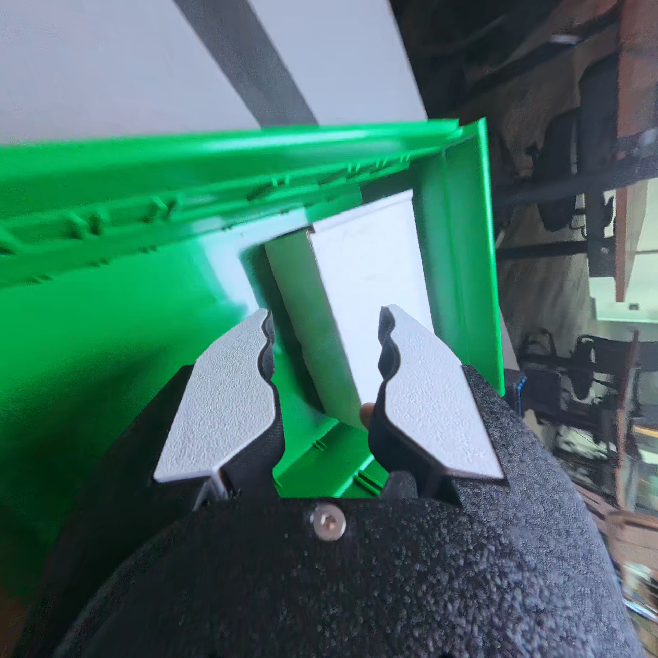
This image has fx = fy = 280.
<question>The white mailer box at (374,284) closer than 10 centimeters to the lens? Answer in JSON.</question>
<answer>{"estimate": false}</answer>
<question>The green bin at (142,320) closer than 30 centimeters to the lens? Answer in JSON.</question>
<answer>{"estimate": true}</answer>
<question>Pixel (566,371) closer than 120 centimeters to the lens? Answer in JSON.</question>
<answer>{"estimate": false}</answer>
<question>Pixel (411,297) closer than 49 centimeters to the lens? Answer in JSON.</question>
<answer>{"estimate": true}</answer>
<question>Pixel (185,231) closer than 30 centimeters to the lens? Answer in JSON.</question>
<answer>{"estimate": true}</answer>
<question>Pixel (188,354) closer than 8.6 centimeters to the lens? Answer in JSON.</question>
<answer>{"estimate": false}</answer>
